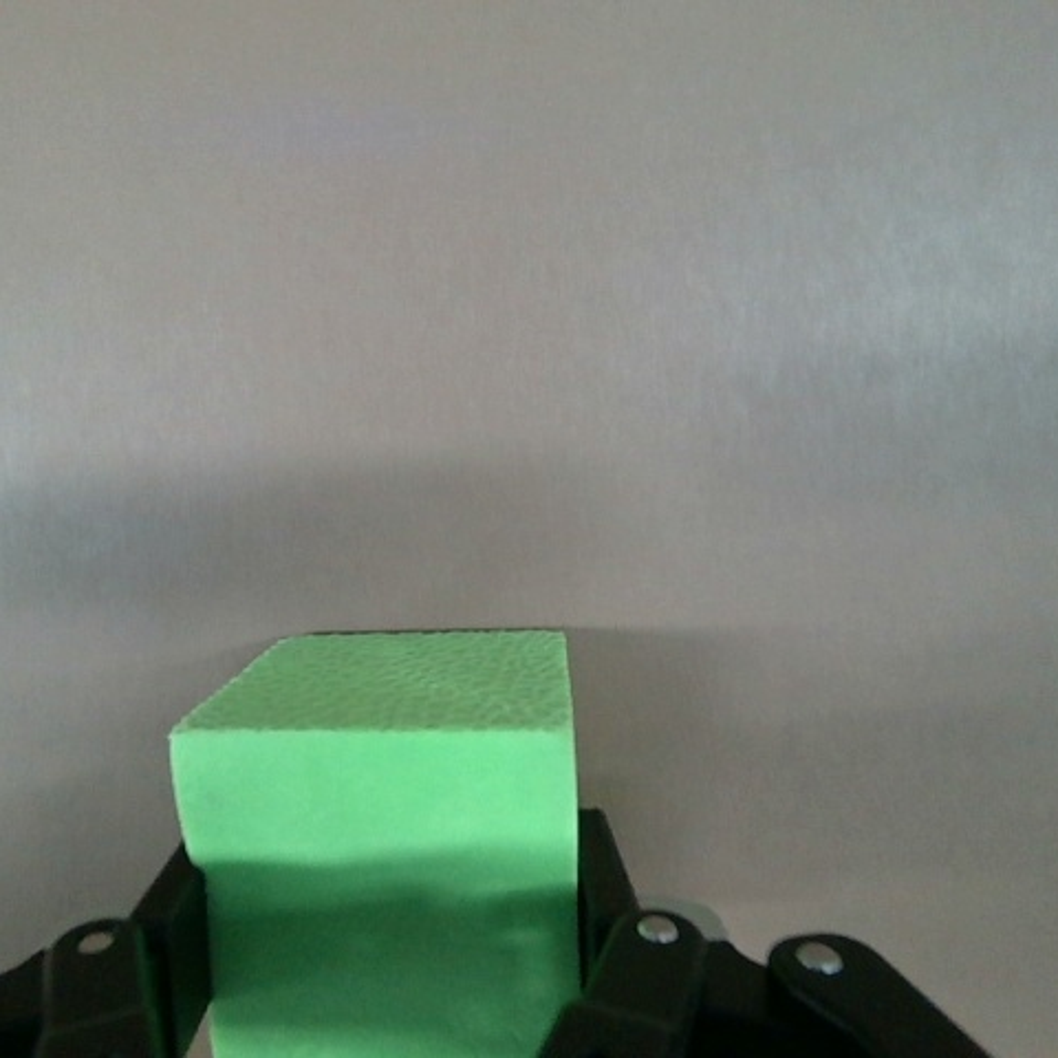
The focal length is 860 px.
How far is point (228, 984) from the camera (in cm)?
13.3
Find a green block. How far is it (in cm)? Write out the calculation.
Pixel: (378, 783)
Edge pixels: (187, 848), (573, 843)
Apparent span = √((573 - 187)² + (848 - 843)²) = 386 px
Physical span ≈ 5.8 cm
Distance = focal length · physical span / apparent span = 860 · 5.8 / 386 = 12.9 cm
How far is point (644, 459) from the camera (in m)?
0.170
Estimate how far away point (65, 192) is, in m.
0.176
